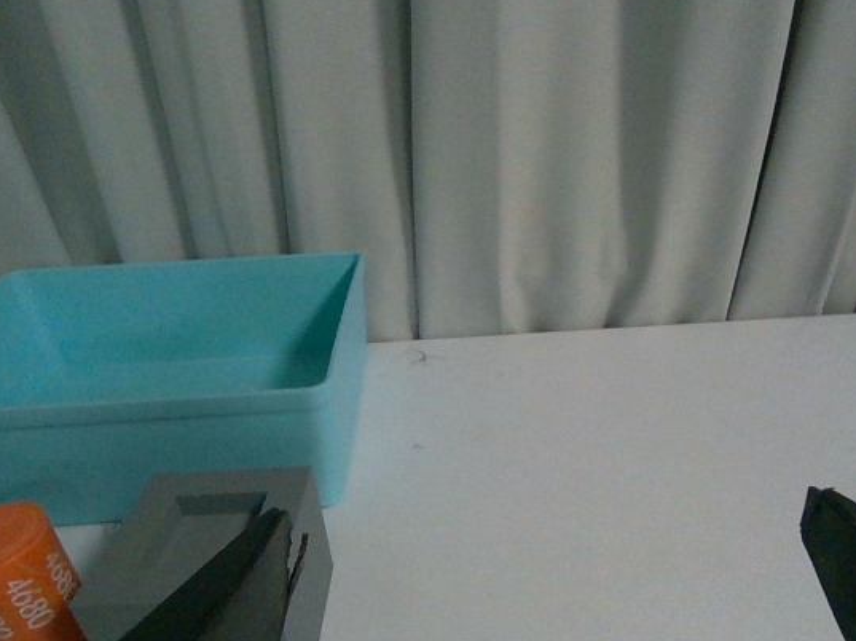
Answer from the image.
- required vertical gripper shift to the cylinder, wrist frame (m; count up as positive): -0.175
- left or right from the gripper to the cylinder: left
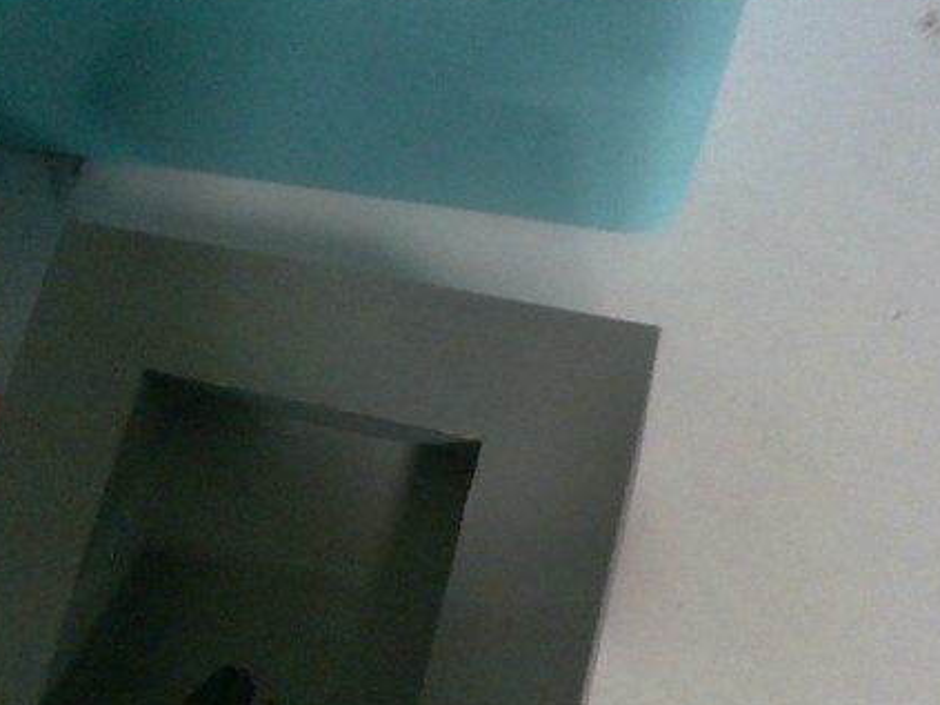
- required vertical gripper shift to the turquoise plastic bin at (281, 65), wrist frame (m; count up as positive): +0.054
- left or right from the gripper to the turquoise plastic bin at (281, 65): left
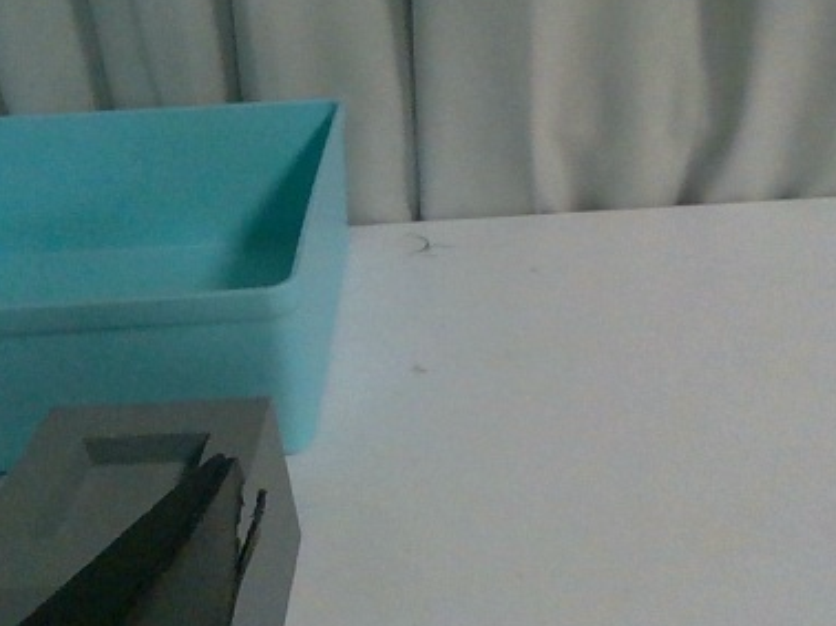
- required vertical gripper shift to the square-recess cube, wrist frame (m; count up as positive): -0.161
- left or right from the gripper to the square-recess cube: left
